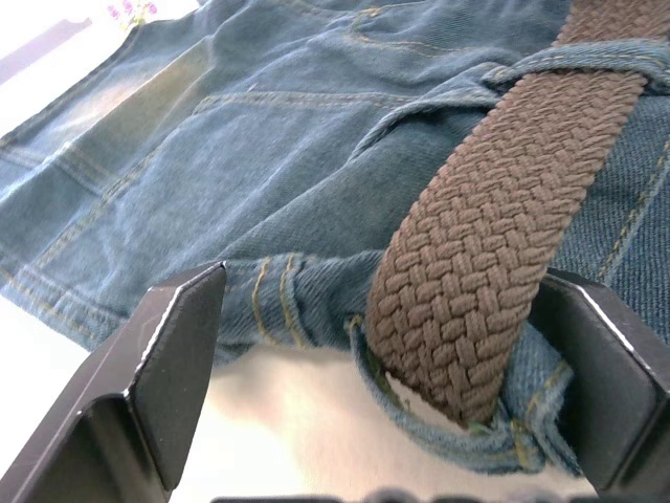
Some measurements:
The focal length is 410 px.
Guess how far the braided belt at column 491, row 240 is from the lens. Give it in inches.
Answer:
3
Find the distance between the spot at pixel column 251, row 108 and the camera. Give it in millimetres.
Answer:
229
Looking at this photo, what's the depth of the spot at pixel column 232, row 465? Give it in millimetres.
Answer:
114
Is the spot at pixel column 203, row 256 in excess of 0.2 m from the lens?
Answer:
No
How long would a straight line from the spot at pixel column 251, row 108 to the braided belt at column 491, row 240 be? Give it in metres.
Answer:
0.18
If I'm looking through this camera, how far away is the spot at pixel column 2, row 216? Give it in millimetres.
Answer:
240
